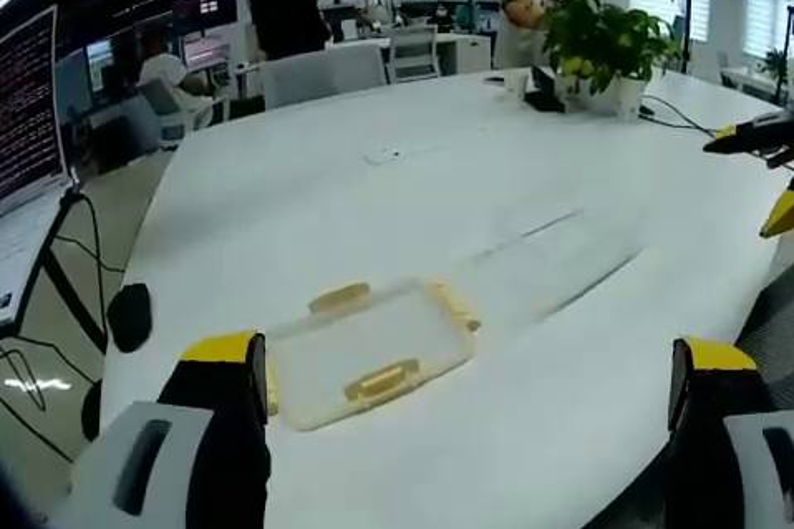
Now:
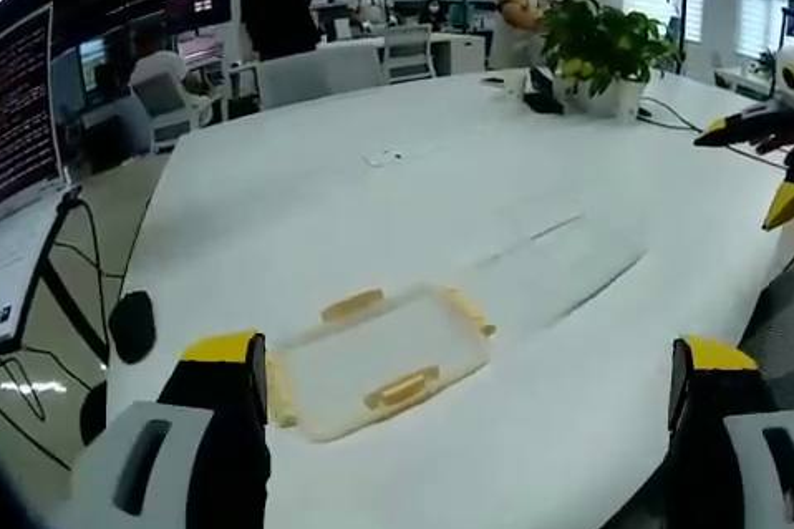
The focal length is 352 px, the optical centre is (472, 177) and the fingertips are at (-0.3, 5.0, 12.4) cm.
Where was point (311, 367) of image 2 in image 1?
[299, 358]
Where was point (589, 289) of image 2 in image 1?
[581, 285]
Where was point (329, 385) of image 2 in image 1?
[315, 377]
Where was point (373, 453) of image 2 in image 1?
[361, 444]
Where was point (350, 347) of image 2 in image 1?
[337, 340]
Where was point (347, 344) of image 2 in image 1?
[334, 336]
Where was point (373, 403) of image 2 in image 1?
[353, 394]
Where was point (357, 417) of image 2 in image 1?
[341, 407]
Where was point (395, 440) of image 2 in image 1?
[382, 431]
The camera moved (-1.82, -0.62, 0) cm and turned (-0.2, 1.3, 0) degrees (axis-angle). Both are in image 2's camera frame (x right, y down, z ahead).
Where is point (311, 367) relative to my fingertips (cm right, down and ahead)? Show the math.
Match in image 1: (299, 358)
Lens distortion: too large to triangulate
Depth by eye: about 24.6 cm
Right of the camera: about -13.7 cm
Down from the camera: about 16.2 cm
Offset = (right, down, depth) - fingertips = (-13.7, 16.2, 24.6) - (-0.3, 5.0, 12.4) = (-13.4, 11.2, 12.2) cm
Between the fingers? no
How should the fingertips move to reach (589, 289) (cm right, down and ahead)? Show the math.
Match in image 1: (581, 285)
Lens distortion: too large to triangulate
Depth by eye: about 34.1 cm
Right of the camera: about 12.3 cm
Down from the camera: about 11.7 cm
Offset = (right, down, depth) - fingertips = (12.3, 11.7, 34.1) - (-0.3, 5.0, 12.4) = (12.6, 6.7, 21.7) cm
Between the fingers? no
